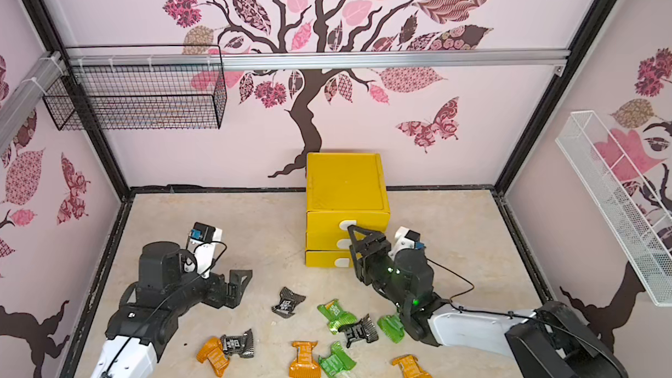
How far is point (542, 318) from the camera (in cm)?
52.2
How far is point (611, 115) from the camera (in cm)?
85.4
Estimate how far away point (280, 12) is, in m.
0.90
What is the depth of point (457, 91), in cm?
104.0
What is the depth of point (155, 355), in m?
0.55
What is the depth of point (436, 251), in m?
1.09
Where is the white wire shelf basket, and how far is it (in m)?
(613, 190), 0.844 m
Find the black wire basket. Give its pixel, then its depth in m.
(80, 97), 0.997 m
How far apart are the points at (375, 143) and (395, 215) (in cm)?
22.0
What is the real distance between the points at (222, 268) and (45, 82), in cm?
57.8
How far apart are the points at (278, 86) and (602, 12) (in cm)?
73.0
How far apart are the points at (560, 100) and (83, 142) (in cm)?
125.0
